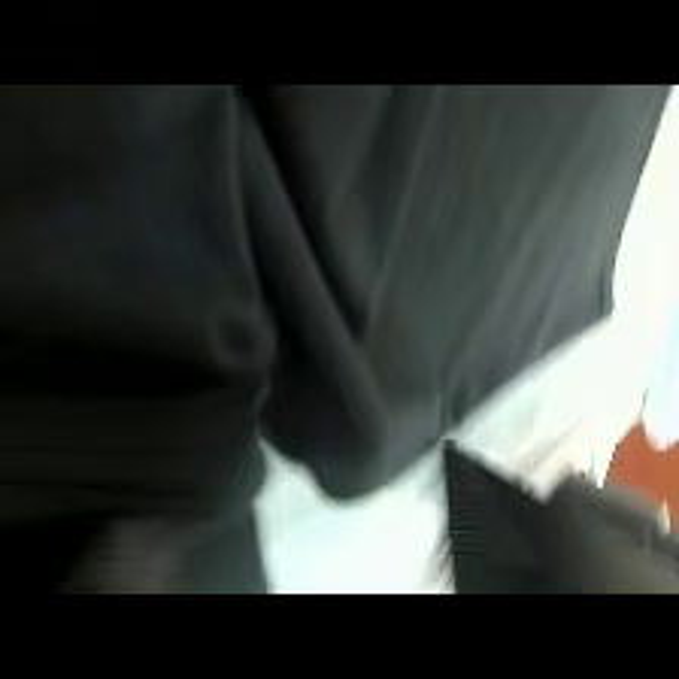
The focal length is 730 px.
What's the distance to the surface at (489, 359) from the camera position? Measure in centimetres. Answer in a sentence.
The depth of the surface at (489, 359) is 37.4 centimetres.
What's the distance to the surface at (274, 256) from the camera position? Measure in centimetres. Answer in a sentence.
The depth of the surface at (274, 256) is 20.0 centimetres.
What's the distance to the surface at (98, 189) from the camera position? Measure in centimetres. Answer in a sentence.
The depth of the surface at (98, 189) is 14.8 centimetres.
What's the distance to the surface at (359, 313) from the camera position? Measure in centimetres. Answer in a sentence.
The depth of the surface at (359, 313) is 25.1 centimetres.
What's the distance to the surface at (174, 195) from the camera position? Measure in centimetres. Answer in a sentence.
The depth of the surface at (174, 195) is 16.4 centimetres.
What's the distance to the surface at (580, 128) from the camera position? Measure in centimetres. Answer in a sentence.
The depth of the surface at (580, 128) is 35.0 centimetres.
